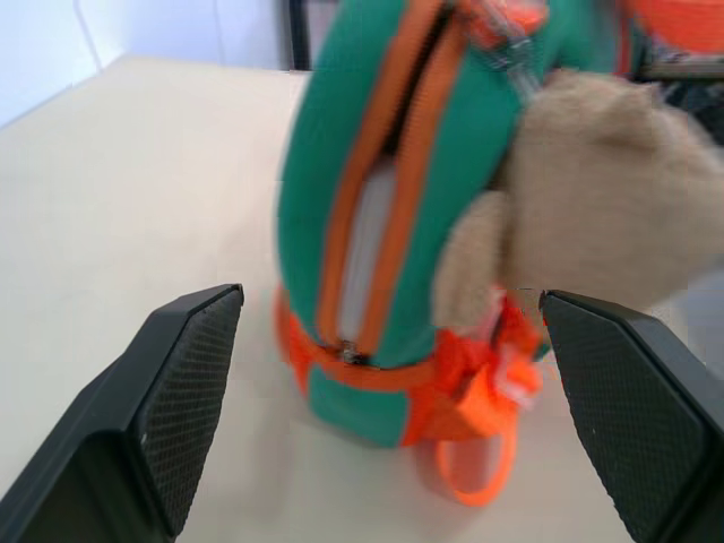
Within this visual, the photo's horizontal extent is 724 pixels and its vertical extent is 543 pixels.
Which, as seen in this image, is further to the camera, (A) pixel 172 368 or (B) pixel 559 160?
(B) pixel 559 160

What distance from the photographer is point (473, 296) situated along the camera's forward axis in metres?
0.130

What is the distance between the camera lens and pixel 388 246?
0.131m

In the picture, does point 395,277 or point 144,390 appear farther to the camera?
point 395,277

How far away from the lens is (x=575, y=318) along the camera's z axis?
9.0cm

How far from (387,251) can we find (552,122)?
5.5 cm

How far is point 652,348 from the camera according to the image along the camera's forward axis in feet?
0.225

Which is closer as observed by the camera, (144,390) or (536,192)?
(144,390)

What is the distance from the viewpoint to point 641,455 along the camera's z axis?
0.068 metres

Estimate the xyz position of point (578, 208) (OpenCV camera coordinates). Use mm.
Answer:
(56, -17, 115)

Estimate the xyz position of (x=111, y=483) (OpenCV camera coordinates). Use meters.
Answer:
(-0.033, 0.028, 0.058)

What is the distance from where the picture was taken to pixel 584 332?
86 millimetres

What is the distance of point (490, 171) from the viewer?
12.1cm

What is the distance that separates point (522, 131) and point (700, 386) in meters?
0.073

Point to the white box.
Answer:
(369, 242)

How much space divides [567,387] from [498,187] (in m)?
0.057

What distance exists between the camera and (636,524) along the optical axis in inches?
2.70
